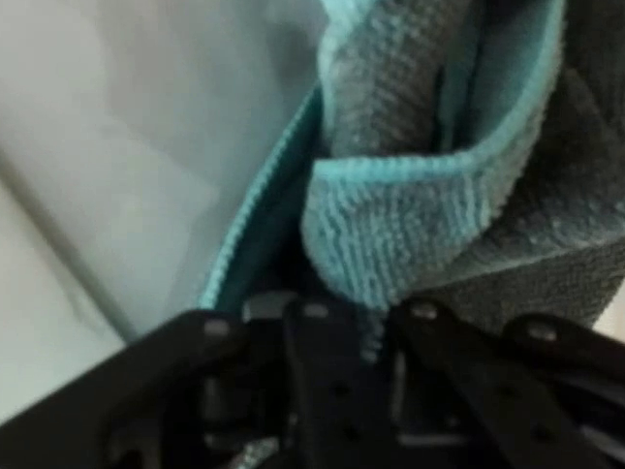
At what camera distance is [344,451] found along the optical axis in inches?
3.34

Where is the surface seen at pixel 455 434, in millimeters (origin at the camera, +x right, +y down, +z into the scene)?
(20, 28, 105)

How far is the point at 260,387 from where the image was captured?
0.407 feet

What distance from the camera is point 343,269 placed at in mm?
137

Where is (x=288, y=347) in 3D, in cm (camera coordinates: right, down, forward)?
(-0.4, 1.9, 11.9)

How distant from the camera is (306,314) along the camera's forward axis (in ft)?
0.426

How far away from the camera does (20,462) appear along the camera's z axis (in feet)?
0.273

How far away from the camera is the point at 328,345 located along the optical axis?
0.117m

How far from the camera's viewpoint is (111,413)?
0.094m

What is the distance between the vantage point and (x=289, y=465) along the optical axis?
9.2 centimetres

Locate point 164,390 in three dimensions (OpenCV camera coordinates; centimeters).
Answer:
(-2.1, 2.3, 10.2)

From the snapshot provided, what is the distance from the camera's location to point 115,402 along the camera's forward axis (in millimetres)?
97

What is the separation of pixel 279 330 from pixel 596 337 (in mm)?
54
